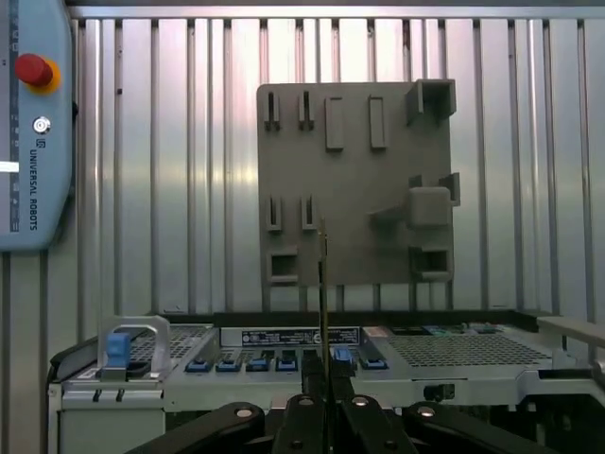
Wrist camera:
What's the depth of the spot at pixel (487, 400) in this frame?
Roughly 233 mm.

Estimate the distance between the camera and the spot at pixel (293, 72).
Roughly 411 mm.

Compared to the spot at pixel (466, 427), how much farther from the lens is the spot at pixel (331, 94)?
Roughly 300 mm.

